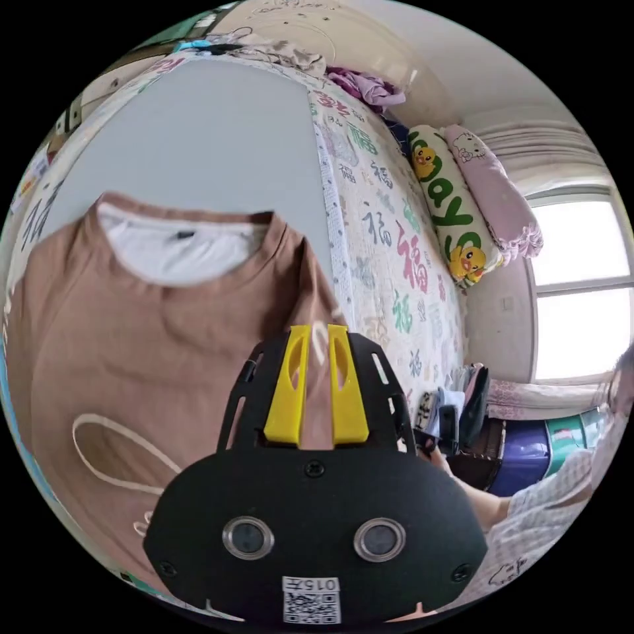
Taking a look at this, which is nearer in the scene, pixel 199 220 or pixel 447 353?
pixel 199 220

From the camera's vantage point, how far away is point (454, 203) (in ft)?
1.973

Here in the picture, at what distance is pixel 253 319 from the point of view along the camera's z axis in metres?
0.193

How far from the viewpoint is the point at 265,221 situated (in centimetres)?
20.2

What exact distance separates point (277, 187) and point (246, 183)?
49mm

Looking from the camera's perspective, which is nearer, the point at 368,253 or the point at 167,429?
the point at 167,429

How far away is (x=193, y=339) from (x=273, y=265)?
0.119 metres

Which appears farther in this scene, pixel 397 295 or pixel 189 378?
pixel 397 295

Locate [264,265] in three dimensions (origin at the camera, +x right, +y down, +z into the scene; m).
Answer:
(-0.062, -0.065, 0.201)

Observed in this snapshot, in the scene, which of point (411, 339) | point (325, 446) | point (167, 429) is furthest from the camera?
point (411, 339)

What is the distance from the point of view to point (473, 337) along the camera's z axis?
1.049 meters

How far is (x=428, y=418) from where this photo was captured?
17.36 inches

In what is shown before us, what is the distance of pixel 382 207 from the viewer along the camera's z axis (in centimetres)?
42.3

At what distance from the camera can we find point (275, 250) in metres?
0.205

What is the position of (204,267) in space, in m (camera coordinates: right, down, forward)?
(-0.117, -0.057, 0.164)

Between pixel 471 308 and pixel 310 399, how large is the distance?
55.05 inches

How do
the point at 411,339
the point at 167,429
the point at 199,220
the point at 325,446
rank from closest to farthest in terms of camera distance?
1. the point at 167,429
2. the point at 199,220
3. the point at 325,446
4. the point at 411,339

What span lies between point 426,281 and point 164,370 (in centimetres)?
67.2

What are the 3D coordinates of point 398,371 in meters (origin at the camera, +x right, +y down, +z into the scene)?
(0.180, 0.108, 0.388)

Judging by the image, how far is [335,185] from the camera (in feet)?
1.031

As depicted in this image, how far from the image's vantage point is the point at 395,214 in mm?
466

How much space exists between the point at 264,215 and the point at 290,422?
22.3 centimetres

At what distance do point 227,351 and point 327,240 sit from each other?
22.0 centimetres
